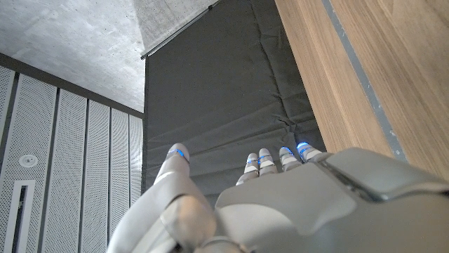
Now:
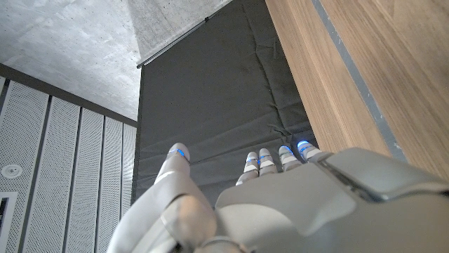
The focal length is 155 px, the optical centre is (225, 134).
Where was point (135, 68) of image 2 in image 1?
[139, 59]
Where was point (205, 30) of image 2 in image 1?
[209, 19]
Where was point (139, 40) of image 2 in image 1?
[143, 30]
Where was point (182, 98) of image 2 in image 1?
[187, 89]
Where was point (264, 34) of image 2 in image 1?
[269, 23]
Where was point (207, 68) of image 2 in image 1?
[211, 58]
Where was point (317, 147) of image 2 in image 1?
[320, 136]
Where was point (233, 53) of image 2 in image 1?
[238, 43]
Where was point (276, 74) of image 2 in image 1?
[281, 64]
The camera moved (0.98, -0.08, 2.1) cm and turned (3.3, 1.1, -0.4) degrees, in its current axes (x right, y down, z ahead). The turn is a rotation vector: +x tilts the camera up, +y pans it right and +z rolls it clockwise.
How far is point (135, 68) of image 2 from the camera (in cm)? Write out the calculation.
In image 1: (139, 59)
Lens distortion: small, but non-square pixels can throw off triangulation
Estimated depth ≈ 117.8 cm
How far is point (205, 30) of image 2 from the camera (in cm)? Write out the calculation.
In image 1: (209, 19)
Lens distortion: small, but non-square pixels can throw off triangulation
Estimated depth ≈ 91.2 cm
